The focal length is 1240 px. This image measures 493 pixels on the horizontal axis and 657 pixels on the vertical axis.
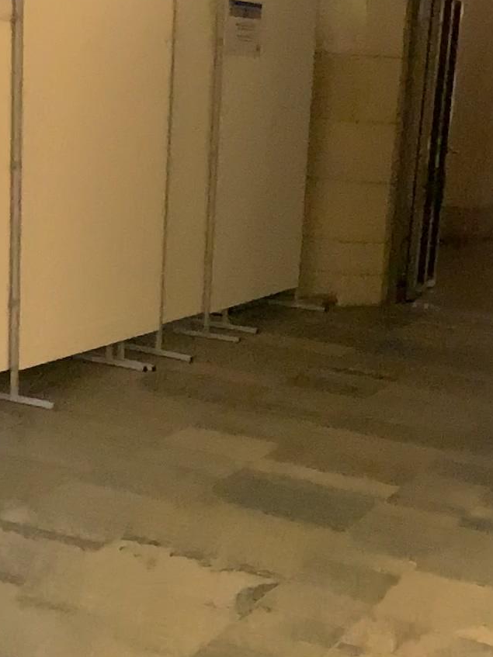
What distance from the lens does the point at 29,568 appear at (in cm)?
371

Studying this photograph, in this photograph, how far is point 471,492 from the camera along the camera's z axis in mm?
4649

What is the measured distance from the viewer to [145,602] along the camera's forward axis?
352cm

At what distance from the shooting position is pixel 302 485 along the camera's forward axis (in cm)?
459
